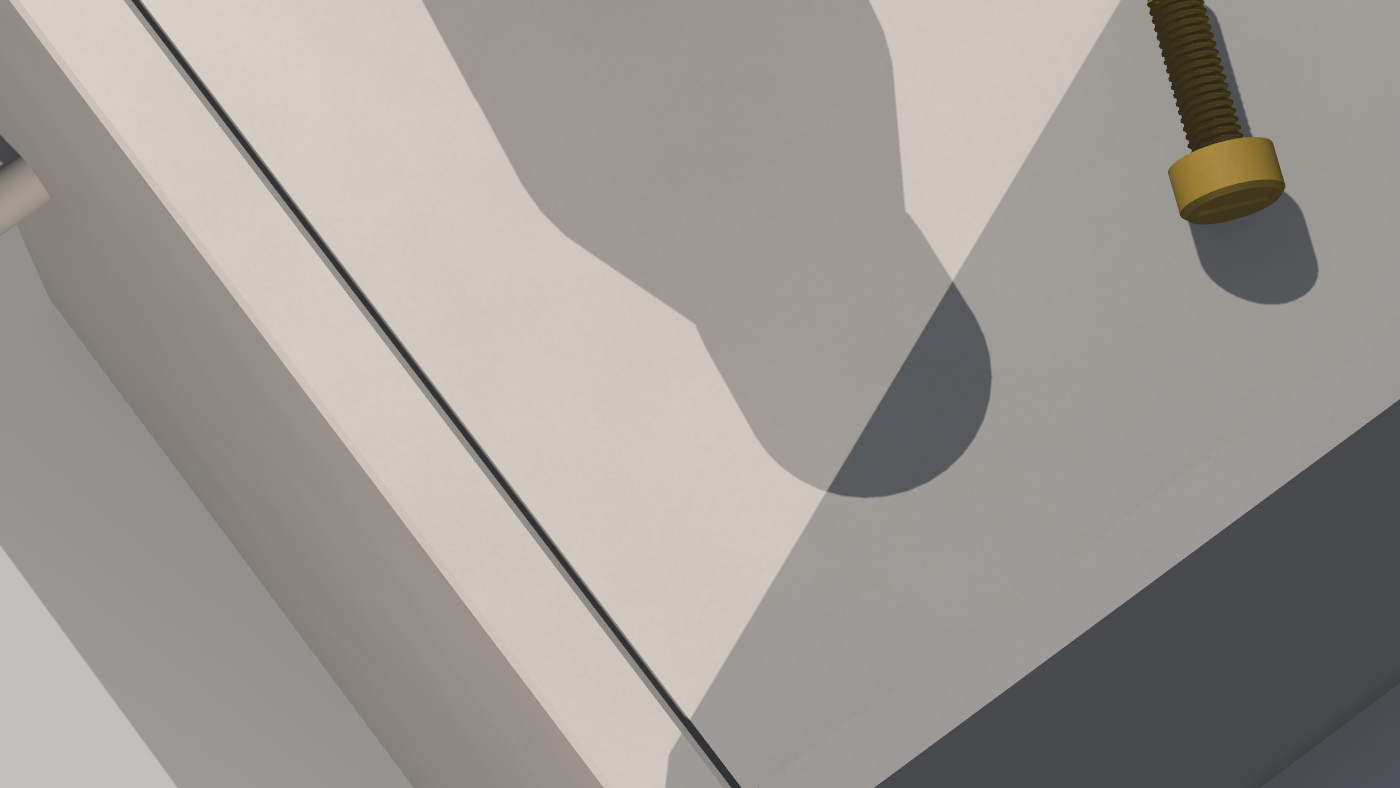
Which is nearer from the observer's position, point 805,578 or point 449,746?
point 805,578

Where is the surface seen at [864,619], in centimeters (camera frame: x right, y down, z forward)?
(2.3, 3.1, 72.0)

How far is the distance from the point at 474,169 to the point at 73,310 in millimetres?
284

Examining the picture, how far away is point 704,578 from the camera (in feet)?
2.367

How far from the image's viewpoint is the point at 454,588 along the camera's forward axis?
0.722 meters

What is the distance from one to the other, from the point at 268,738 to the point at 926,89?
323 mm

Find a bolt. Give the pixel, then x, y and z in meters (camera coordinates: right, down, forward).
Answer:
(1209, 121), at (0.071, -0.038, 0.727)

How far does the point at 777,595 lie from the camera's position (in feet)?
2.364

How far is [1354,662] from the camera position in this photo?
94.6 cm

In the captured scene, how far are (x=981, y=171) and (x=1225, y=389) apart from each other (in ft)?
0.153

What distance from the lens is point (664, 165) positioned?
29.06 inches

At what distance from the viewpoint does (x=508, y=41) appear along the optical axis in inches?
29.27

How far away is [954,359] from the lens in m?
0.730

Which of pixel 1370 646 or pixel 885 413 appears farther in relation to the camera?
pixel 1370 646

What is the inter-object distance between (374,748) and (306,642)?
0.025 m

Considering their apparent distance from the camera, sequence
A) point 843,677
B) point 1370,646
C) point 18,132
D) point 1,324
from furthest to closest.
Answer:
point 1,324
point 1370,646
point 18,132
point 843,677

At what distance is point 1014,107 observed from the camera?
2.428 feet

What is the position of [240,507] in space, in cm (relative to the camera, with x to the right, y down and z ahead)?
(-8.4, 2.1, 95.5)
